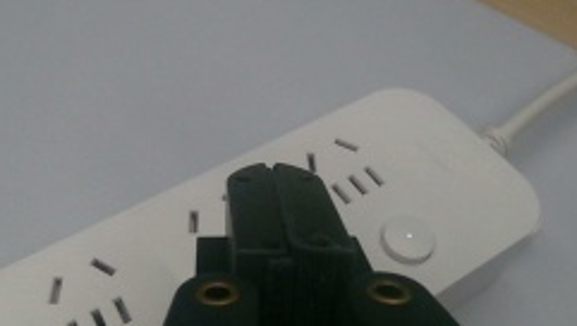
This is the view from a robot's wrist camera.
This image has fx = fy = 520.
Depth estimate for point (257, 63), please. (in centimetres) around 24.1 centimetres
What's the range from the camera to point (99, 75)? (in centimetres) around 22.8 centimetres
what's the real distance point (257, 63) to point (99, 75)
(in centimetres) around 7.3 centimetres
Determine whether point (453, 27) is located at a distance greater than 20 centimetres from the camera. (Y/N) Y
